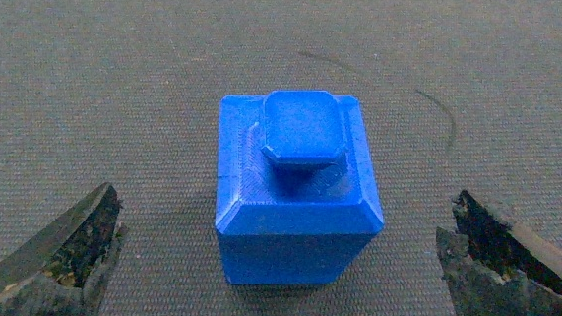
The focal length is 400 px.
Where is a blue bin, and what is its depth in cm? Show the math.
Position in the image: (298, 203)
Endpoints: (218, 187), (376, 187)
Apparent size = 376 - 218 = 158 px
Real size ≈ 4.2 cm
Distance = focal length × real size / apparent size = 400 × 4.2 / 158 = 10.6 cm
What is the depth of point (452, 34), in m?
0.258
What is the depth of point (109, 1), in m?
0.266
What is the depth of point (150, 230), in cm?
17.2
